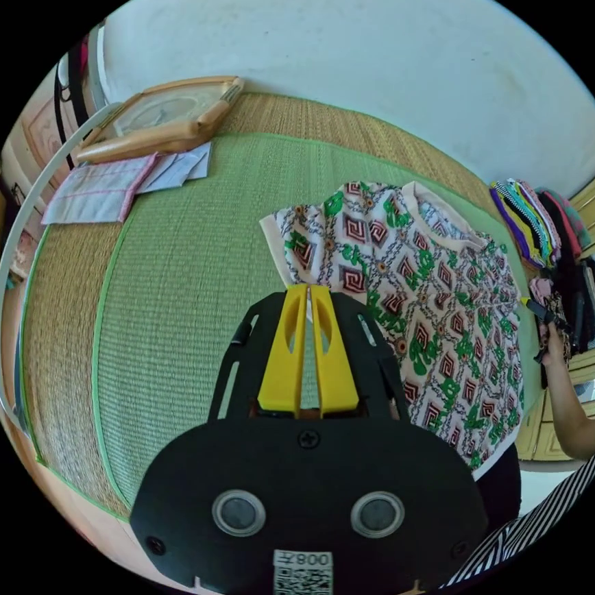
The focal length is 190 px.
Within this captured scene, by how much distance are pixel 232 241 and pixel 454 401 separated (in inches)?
21.10

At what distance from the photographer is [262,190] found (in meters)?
0.330

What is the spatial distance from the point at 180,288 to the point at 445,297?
0.512 m

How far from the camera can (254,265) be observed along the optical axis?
292mm

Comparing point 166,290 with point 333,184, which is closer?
point 166,290

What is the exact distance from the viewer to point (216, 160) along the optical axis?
337 mm

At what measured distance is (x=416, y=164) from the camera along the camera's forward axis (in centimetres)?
47.2

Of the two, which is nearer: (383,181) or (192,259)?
(192,259)

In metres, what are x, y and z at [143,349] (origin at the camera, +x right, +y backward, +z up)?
(-0.232, -0.231, -0.078)

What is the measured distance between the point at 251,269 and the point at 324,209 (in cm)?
17.6

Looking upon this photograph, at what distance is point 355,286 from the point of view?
30.2 cm

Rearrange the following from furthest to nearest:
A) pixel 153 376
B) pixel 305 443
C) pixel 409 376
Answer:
1. pixel 409 376
2. pixel 153 376
3. pixel 305 443

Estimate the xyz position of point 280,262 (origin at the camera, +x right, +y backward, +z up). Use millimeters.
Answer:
(-27, -292, 53)

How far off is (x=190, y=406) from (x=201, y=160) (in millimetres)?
453

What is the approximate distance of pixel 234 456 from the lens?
0.043m

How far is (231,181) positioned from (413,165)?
55.6 centimetres

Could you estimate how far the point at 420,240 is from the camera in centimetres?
36.8

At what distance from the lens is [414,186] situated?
0.407m

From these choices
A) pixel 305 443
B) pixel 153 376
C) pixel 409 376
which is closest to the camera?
pixel 305 443

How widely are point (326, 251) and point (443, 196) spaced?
0.505 meters

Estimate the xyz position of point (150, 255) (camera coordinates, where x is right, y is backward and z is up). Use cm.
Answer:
(-24.9, -26.8, 7.0)

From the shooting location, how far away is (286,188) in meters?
0.339

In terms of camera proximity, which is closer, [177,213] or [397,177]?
[177,213]
